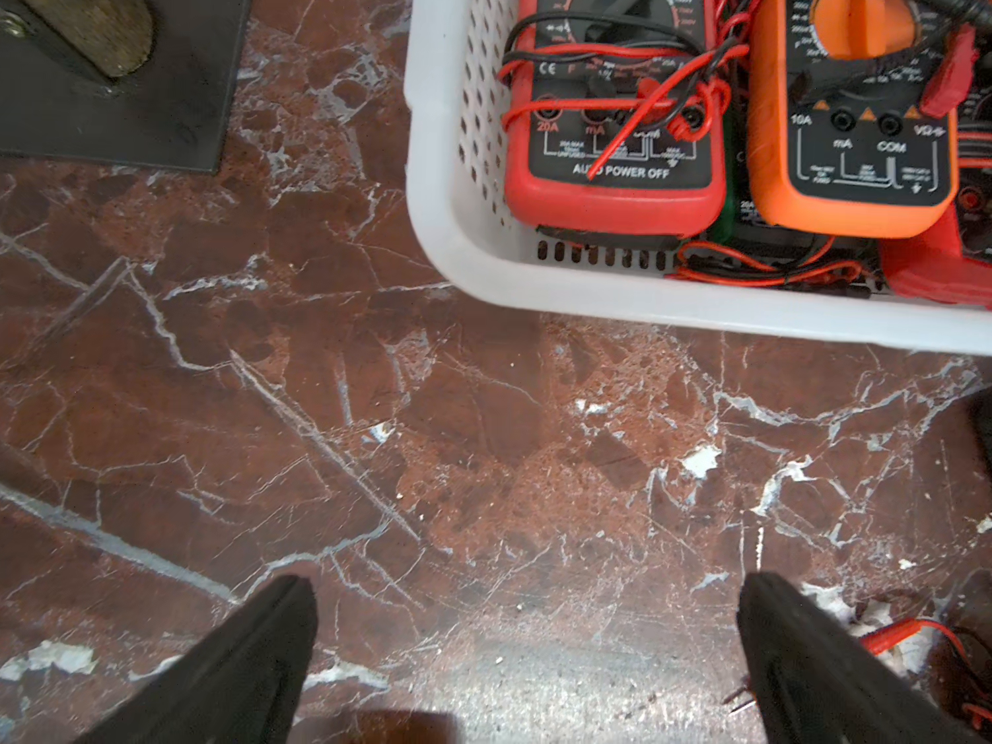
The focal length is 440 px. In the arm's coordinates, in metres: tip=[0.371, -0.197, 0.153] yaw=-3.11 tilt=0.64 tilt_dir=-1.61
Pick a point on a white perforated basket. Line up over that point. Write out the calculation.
White perforated basket: at (495, 258)
Where the gripper would land: (512, 496)
Error right in the picture ~ -0.007 m
Error up in the picture ~ 0.084 m
Picture right, in the arm's axes = (cos(yaw), sin(yaw)) = (cos(-3.11), sin(-3.11)) = (-1.000, -0.032)
Picture up, in the arm's axes = (-sin(yaw), cos(yaw)) = (0.032, -1.000)
Move = error right * picture right + error up * picture up = -0.007 * (-1.000, -0.032) + 0.084 * (0.032, -1.000) = (0.010, -0.084) m
New position = tip + move = (0.371, -0.197) + (0.010, -0.084) = (0.381, -0.281) m
Distance to move = sqrt(0.010**2 + (-0.084)**2) = 0.085 m
Lined up already (within 0.02 m)? 0.085 >= 0.02, so no
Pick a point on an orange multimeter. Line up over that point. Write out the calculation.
Orange multimeter: at (852, 162)
Where the gripper would land: (512, 496)
Error right in the picture ~ 0.135 m
Error up in the picture ~ 0.131 m
Picture right, in the arm's axes = (cos(yaw), sin(yaw)) = (cos(-3.11), sin(-3.11)) = (-1.000, -0.032)
Picture up, in the arm's axes = (-sin(yaw), cos(yaw)) = (0.032, -1.000)
Move = error right * picture right + error up * picture up = 0.135 * (-1.000, -0.032) + 0.131 * (0.032, -1.000) = (-0.131, -0.135) m
New position = tip + move = (0.371, -0.197) + (-0.131, -0.135) = (0.240, -0.332) m
Distance to move = sqrt((-0.131)**2 + (-0.135)**2) = 0.188 m
Lined up already (within 0.02 m)? 0.188 >= 0.02, so no
